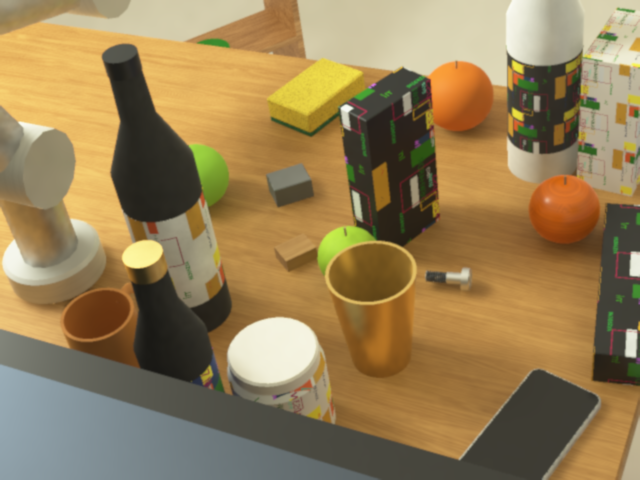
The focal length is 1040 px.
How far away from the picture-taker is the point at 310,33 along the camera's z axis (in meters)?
2.981

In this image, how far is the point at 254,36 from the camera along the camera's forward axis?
238.1 cm

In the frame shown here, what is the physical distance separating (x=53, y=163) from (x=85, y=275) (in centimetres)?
13.2

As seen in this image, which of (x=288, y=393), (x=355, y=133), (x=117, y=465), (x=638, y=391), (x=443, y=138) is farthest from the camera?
(x=443, y=138)

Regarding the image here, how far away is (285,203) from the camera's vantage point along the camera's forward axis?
1.155 meters

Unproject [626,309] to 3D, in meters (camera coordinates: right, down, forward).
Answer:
(0.273, 0.062, 0.927)

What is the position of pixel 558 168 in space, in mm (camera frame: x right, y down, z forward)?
(256, -77, 1117)

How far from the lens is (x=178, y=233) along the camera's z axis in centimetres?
93.8

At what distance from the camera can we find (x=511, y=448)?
2.848ft

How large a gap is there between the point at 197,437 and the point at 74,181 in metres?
0.820

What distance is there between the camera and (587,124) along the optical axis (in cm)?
106.4

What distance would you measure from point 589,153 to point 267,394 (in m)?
0.459

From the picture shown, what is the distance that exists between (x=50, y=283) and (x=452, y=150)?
0.470 metres

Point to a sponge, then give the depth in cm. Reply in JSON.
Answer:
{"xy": [315, 96], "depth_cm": 125.0}

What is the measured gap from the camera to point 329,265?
36.06 inches

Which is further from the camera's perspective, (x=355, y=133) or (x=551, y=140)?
(x=551, y=140)

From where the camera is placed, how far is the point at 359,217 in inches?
41.55

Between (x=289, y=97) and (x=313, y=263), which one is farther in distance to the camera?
(x=289, y=97)

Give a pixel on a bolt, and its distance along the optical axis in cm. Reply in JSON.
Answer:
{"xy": [451, 278], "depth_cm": 101.7}
